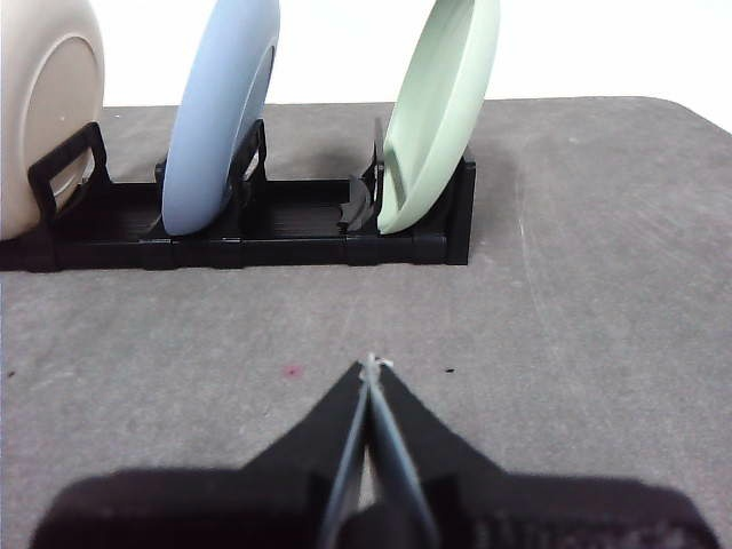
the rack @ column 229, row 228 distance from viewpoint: 37.2cm
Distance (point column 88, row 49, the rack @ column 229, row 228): 17.0cm
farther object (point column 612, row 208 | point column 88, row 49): point column 612, row 208
